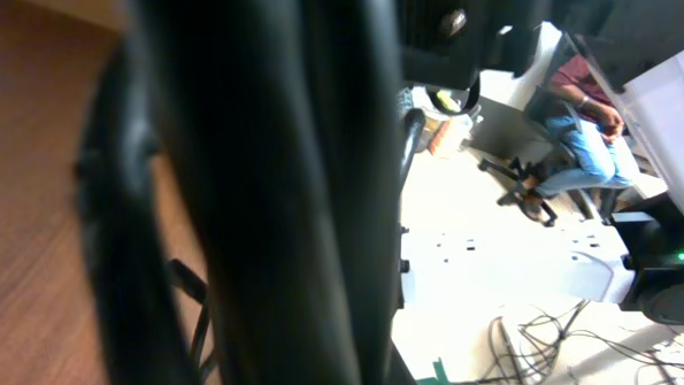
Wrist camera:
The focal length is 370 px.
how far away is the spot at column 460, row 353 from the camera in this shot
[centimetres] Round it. 160 cm.
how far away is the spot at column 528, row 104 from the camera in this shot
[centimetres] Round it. 255 cm.
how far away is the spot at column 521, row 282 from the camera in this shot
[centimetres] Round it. 35 cm.
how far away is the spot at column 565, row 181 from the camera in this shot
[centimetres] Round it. 243 cm.
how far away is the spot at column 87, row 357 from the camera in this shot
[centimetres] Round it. 36 cm.
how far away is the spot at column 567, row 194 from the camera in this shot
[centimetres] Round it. 304 cm.
